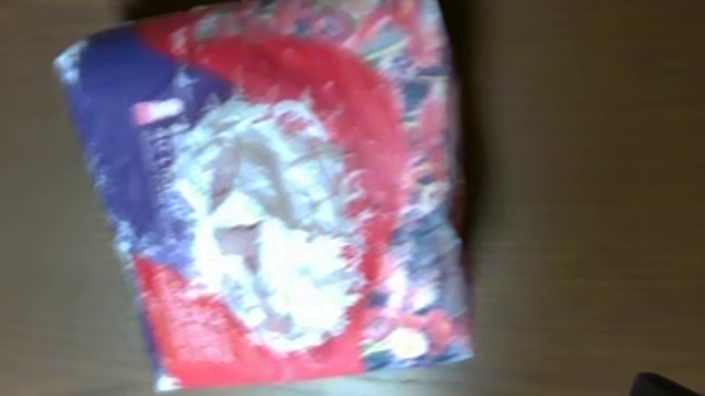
Q: Does a 0.2m opening suffice to grasp the snack bag located at x=266, y=106 across its width? Yes or no?
A: yes
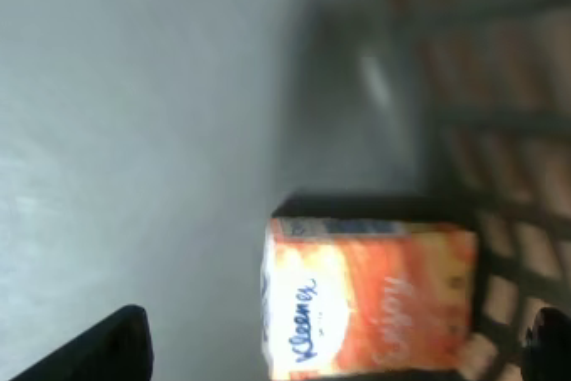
Q: Does a 0.03m opening suffice to grasp the package across its width? Yes or no?
A: no
